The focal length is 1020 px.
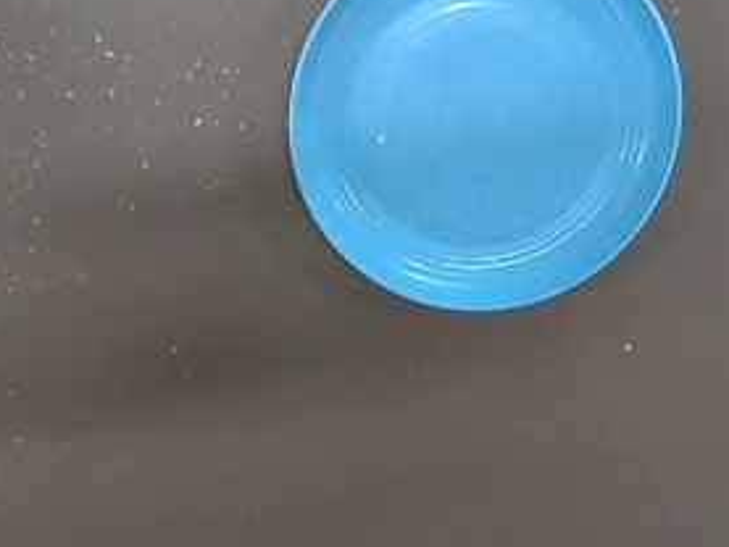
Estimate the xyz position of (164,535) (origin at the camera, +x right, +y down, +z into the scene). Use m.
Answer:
(-0.120, 0.157, 0.604)

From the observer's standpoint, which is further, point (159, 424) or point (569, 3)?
point (159, 424)

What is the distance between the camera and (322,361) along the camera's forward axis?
0.576m

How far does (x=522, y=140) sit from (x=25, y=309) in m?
0.285

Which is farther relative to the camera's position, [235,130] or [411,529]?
[411,529]

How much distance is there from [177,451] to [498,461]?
188mm

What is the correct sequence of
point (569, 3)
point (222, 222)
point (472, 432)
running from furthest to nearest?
point (472, 432) → point (222, 222) → point (569, 3)

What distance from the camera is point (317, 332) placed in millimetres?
570

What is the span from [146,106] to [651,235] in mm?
280

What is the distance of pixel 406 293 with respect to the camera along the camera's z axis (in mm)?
543

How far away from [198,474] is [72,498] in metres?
0.077

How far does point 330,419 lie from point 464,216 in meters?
0.141

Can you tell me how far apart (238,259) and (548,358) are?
18.4 cm

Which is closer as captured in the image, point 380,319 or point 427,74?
point 427,74

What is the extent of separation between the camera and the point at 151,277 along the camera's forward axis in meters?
0.555

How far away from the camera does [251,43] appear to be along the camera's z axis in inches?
20.55

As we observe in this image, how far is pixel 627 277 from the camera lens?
0.569 metres

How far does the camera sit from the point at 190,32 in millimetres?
518

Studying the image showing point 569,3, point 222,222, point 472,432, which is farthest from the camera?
point 472,432

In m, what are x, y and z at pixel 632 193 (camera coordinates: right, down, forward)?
(0.139, -0.041, 0.536)

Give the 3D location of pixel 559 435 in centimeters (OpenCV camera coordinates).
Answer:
(11.3, 9.5, 59.7)

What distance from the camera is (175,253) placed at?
21.75 inches

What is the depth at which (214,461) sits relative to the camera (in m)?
0.590
